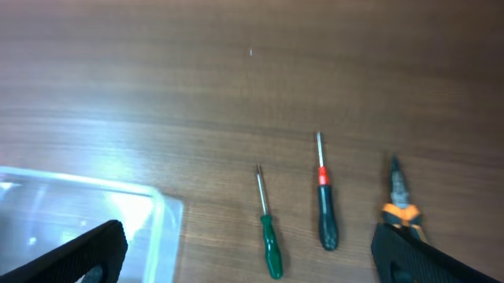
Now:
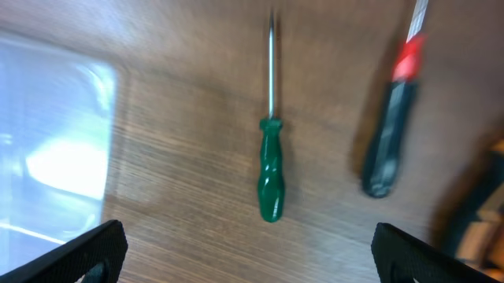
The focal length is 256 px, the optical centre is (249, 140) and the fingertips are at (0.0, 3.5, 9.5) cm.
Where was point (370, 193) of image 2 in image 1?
[328, 249]
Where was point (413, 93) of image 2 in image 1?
[331, 189]
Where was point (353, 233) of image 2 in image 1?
[327, 280]
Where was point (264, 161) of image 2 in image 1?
[266, 238]
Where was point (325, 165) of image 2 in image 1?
[301, 238]
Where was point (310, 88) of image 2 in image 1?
[282, 197]
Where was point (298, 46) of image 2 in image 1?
[272, 178]
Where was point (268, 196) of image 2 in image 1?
[271, 260]
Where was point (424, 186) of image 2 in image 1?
[358, 241]
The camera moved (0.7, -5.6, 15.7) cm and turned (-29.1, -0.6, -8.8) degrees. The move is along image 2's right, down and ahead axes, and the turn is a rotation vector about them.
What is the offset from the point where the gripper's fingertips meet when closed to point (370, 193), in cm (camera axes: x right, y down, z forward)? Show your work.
Match in image 1: (328, 249)
Lens distortion: small
With the camera's turn undone = (328, 249) rotated by (29.1, 0.6, 8.8) degrees = (318, 123)
Parallax in y = 123 - 193 = -70 px
Pixels from centre = 123 - 140 = -17 px
Depth = (focal length · move down - pixels from centre · move ahead) / parallax = (256 · (-5.6) - (-17) · 15.7) / (-70) = (-1433.6 - (-266.9)) / (-70) = -1166.7 / (-70) = 16.7 cm
Right of the camera = (x - centre x) · depth / focal length = (370 - 249) · 16.7 / 256 = 7.9 cm
Down from the camera = (y - centre y) · depth / focal length = (193 - 140) · 16.7 / 256 = 3.5 cm
From the fingertips = (right, down, depth) - fingertips = (7.9, 3.5, 16.7) - (0.0, 3.5, 9.5) = (7.9, 0.0, 7.2) cm
Between the fingers? no
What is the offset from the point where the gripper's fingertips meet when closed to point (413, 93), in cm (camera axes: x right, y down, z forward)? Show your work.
Match in image 1: (331, 189)
Lens distortion: small
With the camera's turn undone = (331, 189) rotated by (29.1, 0.6, 8.8) degrees = (337, 69)
Parallax in x = 337 - 413 = -76 px
Pixels from centre = 337 - 249 = 88 px
Depth = (focal length · move right - pixels from centre · move ahead) / parallax = (256 · 0.7 - 88 · 15.7) / (-76) = (179.2 - 1381.6) / (-76) = -1202.4 / (-76) = 15.8 cm
Right of the camera = (x - centre x) · depth / focal length = (413 - 249) · 15.8 / 256 = 10.1 cm
Down from the camera = (y - centre y) · depth / focal length = (93 - 140) · 15.8 / 256 = -2.9 cm
From the fingertips = (right, down, depth) - fingertips = (10.1, -2.9, 15.8) - (0.0, 3.5, 9.5) = (10.1, -6.4, 6.3) cm
Between the fingers? no
